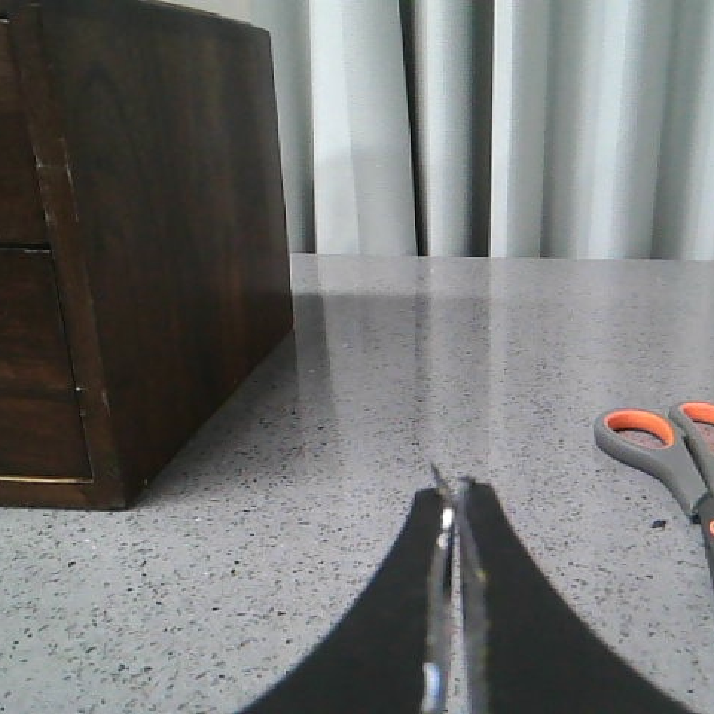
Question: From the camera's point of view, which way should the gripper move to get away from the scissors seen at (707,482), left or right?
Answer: Left

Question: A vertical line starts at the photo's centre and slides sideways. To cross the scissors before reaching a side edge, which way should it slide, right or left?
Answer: Right

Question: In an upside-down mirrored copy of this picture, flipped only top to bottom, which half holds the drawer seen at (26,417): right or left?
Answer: Left

